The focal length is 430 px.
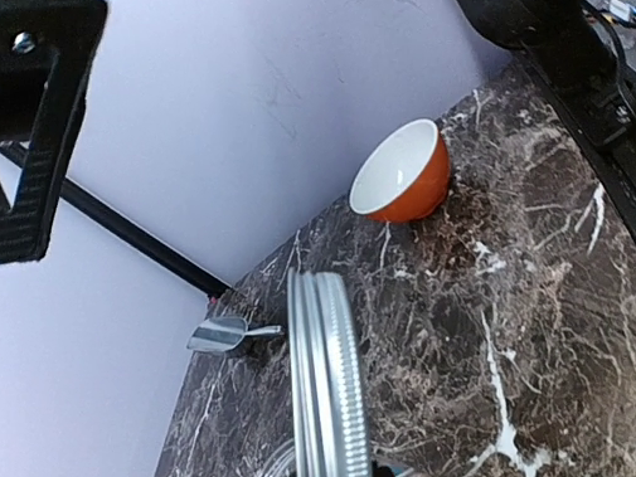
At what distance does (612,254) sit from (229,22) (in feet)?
1.778

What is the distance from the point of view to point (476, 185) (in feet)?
1.245

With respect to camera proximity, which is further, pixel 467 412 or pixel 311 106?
pixel 311 106

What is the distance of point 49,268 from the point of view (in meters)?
0.686

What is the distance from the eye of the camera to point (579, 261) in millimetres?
243

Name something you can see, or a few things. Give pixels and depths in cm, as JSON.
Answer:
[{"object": "lid", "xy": [329, 407], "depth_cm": 6.9}]

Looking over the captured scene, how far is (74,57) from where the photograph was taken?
100mm

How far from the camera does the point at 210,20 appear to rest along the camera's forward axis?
54.7 cm

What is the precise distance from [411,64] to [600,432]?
509 mm

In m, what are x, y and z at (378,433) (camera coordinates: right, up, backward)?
(0.045, -0.146, -0.300)

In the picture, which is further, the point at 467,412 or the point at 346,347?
the point at 467,412

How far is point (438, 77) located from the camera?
55.7 centimetres

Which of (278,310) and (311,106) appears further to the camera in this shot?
(311,106)

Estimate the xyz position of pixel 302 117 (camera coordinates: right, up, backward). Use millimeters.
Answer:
(-23, 182, -635)

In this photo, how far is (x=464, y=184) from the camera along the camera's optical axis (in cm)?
39.9

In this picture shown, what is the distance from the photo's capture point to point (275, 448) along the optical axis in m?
0.391

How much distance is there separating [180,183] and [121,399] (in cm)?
39.7

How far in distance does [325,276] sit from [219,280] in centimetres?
85.7
